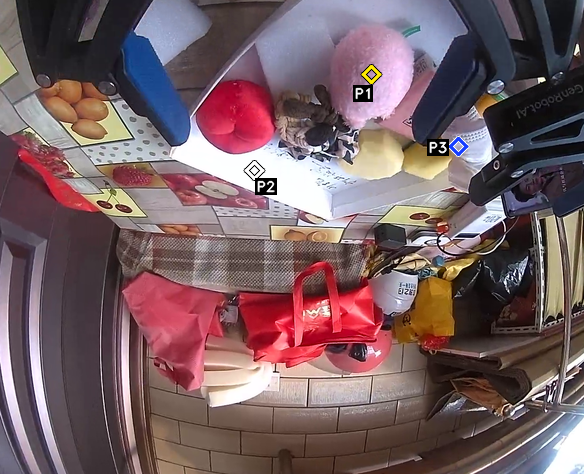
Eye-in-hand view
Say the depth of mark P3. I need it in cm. 17.1 centimetres.
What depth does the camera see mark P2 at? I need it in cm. 30.4 centimetres.
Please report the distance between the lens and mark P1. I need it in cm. 12.8 centimetres.
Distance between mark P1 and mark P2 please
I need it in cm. 19.8 centimetres.
